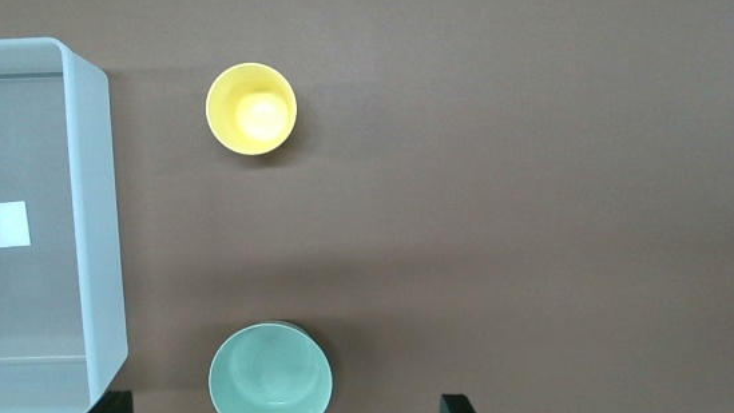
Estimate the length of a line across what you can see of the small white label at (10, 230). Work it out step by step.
True size ≈ 4.5 cm
Edge pixels: (7, 203), (13, 246)
Size in pixels = √((13 - 7)² + (246 - 203)²) = 43 px
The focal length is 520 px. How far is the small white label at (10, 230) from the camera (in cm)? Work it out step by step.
Depth = focal length × true size / size in pixels = 520 × 4.5 / 43 = 54.4 cm
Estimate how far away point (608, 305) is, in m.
0.539
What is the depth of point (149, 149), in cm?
52.0
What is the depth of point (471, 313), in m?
0.540
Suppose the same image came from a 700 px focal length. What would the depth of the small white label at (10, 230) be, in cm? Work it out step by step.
Depth = focal length × true size / size in pixels = 700 × 4.5 / 43 = 73.3 cm
